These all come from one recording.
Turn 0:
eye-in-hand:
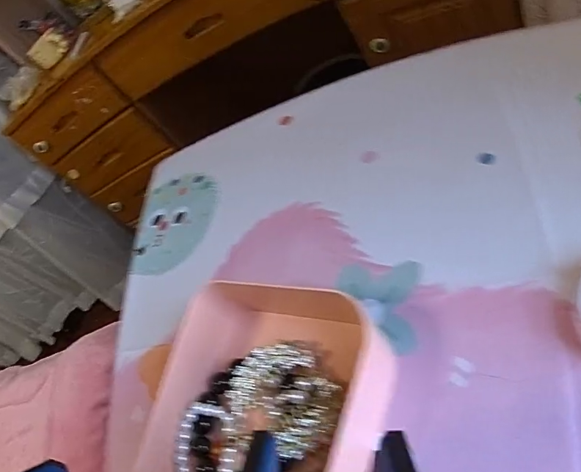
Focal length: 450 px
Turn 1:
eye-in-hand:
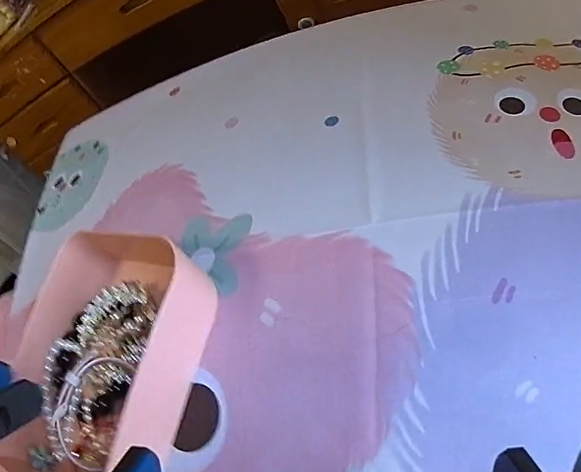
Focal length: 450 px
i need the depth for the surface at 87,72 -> approx. 0.940m
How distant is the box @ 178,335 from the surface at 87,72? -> approx. 0.930m
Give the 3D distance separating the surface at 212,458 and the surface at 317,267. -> approx. 0.125m
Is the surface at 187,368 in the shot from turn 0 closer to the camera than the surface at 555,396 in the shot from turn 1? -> no
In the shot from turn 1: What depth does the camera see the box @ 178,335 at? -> approx. 0.243m
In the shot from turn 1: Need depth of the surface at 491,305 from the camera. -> approx. 0.211m
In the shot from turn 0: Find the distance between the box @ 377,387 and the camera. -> approx. 0.216m
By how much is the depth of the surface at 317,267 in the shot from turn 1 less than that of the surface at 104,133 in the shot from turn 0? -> 0.765m
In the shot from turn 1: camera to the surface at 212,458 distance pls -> approx. 0.225m
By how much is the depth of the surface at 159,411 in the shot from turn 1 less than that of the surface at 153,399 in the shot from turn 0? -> 0.093m
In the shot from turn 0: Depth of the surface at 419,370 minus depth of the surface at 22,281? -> approx. -1.103m
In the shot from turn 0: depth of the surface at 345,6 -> approx. 0.789m
